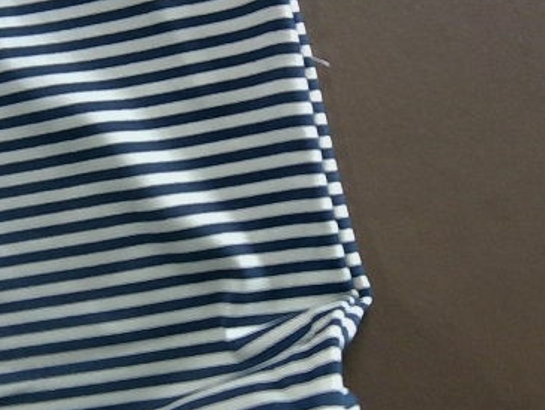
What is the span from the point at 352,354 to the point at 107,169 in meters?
0.082

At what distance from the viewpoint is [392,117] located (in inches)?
7.21

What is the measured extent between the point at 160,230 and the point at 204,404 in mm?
46

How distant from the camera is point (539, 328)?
0.595 feet

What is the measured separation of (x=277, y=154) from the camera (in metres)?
0.185

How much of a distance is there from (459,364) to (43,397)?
0.111 metres

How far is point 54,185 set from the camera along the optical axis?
0.190 meters

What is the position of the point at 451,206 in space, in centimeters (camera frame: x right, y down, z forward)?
(4.7, 0.0, 18.2)

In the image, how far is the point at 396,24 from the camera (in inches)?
7.19

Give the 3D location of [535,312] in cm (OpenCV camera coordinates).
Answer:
(6.8, 2.7, 18.1)

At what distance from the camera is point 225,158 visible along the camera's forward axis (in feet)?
0.612

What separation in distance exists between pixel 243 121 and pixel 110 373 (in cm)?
7.6

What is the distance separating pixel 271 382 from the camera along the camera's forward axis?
172 mm

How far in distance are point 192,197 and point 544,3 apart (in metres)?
0.106

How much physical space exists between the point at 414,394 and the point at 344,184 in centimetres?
5.7

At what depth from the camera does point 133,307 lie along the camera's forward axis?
0.187 meters

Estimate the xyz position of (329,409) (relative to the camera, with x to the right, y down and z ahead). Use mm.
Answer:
(13, 47, 163)

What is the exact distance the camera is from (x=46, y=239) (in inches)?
7.51
